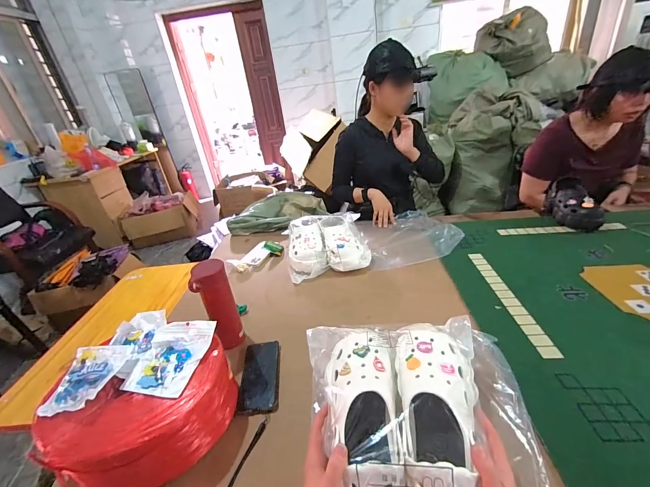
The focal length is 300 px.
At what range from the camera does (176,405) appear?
0.461m

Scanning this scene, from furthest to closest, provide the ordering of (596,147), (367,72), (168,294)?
(596,147) → (367,72) → (168,294)

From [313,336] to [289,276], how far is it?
1.226ft

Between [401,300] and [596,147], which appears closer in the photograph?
[401,300]

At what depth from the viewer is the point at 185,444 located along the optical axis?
18.99 inches

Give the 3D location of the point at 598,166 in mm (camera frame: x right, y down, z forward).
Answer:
(1241, -349, 1347)

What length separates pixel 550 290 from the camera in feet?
2.604

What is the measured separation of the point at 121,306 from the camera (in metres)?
0.933

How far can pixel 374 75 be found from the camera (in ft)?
3.853

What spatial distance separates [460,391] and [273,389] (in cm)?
35.4

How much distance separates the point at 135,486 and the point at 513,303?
2.774ft

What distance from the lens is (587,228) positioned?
41.39 inches

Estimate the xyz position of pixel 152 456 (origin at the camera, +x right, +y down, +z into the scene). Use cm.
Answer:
(-25.9, 32.0, 45.3)

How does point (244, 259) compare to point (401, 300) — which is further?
point (244, 259)

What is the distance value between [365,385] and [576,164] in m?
1.475

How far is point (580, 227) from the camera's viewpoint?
1.060 m

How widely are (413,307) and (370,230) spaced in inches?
19.02

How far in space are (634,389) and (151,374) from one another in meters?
0.840

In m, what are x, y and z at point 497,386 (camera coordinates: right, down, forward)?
(0.324, 0.269, 0.561)

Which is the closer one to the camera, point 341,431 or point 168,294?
point 341,431

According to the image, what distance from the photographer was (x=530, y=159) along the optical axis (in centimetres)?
142.5

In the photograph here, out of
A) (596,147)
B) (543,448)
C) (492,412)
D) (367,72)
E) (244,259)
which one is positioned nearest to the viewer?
(543,448)

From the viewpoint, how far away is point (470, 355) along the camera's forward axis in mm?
534
